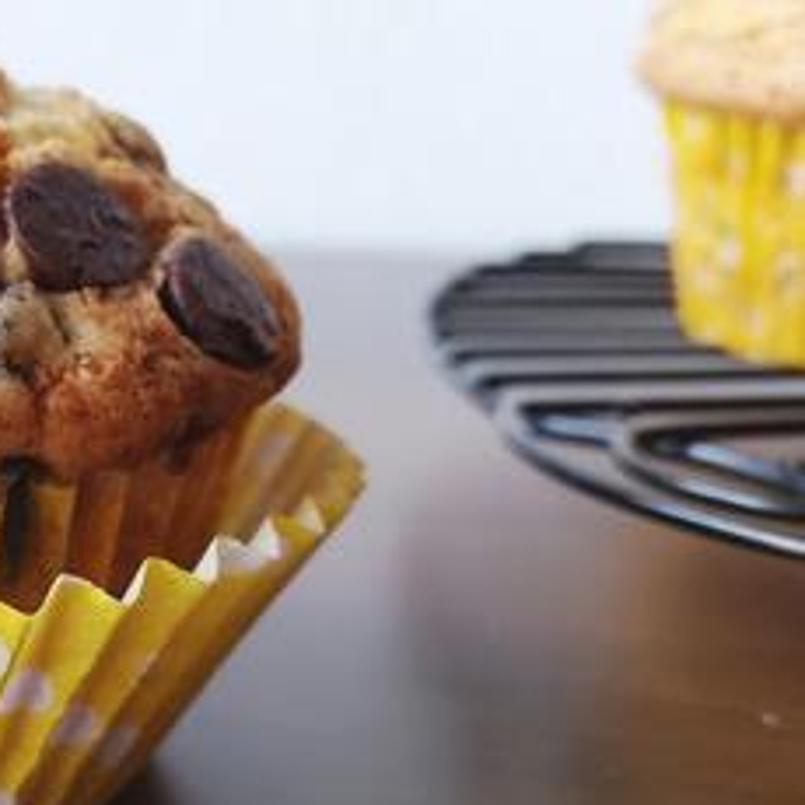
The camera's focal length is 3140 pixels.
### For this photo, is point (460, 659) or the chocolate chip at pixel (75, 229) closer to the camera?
chocolate chip at pixel (75, 229)

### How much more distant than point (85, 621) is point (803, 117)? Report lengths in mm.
76

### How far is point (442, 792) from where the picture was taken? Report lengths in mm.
226

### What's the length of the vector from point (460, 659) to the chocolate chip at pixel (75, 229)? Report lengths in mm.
55

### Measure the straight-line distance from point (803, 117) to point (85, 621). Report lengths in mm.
110

